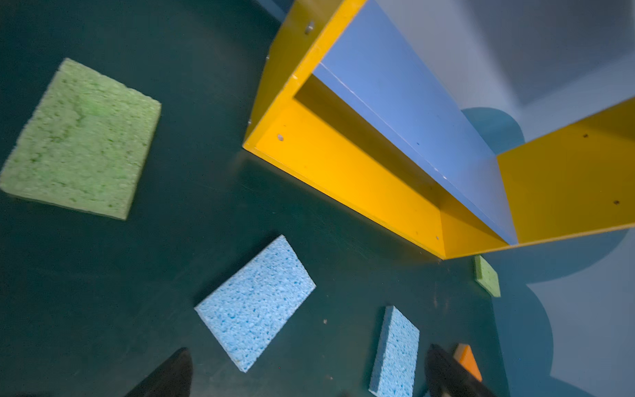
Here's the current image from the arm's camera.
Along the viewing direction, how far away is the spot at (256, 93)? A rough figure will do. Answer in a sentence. Seen from the camera, the spot at (256, 93) lies at a depth of 34 centimetres.
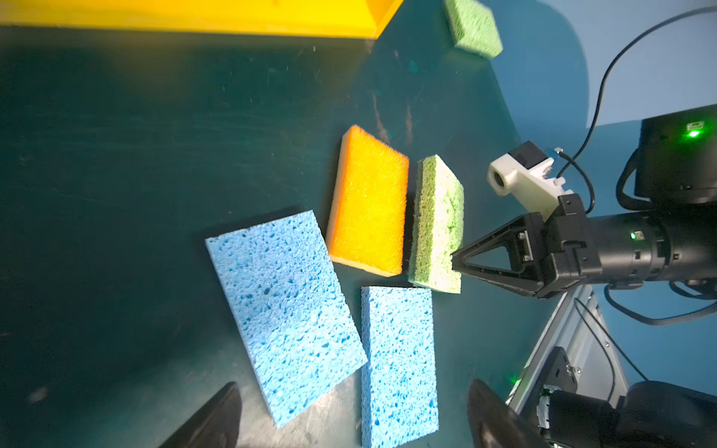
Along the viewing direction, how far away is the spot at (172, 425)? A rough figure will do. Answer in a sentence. Seen from the camera, the spot at (172, 425) lies at a depth of 14 centimetres.
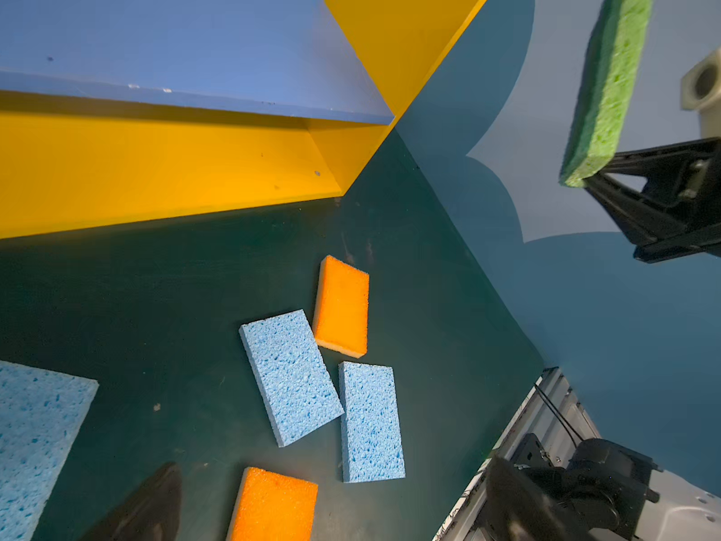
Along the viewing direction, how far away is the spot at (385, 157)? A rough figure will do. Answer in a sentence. Seen from the camera, the spot at (385, 157) lies at a depth of 64 centimetres.
